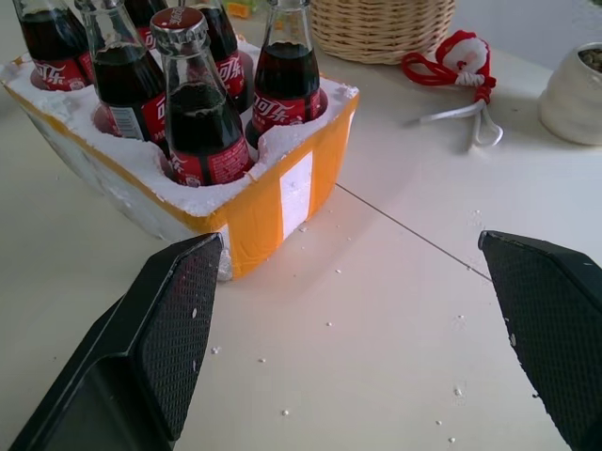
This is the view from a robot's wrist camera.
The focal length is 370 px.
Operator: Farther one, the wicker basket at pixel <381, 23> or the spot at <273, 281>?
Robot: It would be the wicker basket at pixel <381, 23>.
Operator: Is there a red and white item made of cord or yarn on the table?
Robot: Yes, near the top right.
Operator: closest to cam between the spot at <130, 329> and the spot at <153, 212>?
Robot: It looks like the spot at <130, 329> is nearer.
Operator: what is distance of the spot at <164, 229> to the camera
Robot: About 26.9 cm.
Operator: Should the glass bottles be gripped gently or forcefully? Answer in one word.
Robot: Gently
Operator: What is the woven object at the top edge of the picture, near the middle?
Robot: It is a wicker basket.
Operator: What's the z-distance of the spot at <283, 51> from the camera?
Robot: About 24.4 cm.
